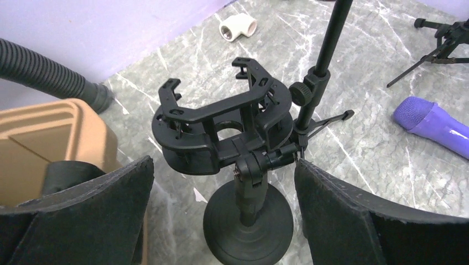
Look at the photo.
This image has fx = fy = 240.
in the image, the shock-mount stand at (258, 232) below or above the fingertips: below
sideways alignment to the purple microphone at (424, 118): 25.7 cm right
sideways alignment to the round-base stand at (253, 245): 2.8 cm right
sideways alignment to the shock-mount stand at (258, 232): 3.4 cm right
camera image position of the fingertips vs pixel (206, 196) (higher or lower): higher
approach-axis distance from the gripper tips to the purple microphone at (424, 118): 13.5 cm
